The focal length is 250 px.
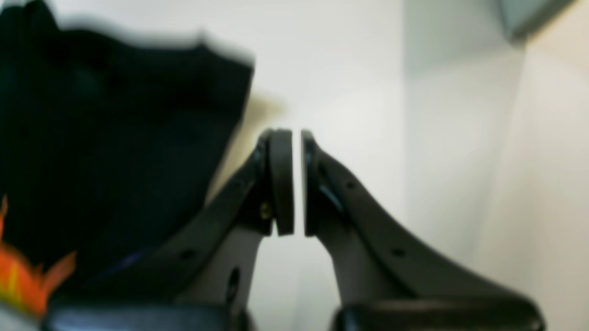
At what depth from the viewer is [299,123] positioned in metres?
0.222

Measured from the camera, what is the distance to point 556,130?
0.260m

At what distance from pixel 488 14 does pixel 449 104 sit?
0.472ft

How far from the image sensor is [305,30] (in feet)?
0.820

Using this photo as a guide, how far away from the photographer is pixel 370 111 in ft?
0.771

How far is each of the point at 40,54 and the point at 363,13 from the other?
11.72 inches

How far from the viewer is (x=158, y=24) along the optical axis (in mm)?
231

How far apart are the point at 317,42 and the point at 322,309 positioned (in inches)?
9.25

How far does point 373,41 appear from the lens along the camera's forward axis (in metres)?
0.258

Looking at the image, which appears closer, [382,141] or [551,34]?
[382,141]

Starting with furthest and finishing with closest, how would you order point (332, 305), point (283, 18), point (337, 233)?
point (283, 18) > point (332, 305) > point (337, 233)

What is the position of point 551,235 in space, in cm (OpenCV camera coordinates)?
(23.6, 6.4, 22.8)

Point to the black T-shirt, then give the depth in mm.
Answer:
(115,134), 194 mm

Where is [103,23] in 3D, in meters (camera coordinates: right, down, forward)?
(-0.171, -0.127, 0.223)

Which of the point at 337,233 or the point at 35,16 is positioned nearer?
the point at 337,233

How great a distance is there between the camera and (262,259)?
18.8cm

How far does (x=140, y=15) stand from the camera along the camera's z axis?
232 mm

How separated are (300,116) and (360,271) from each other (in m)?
0.174
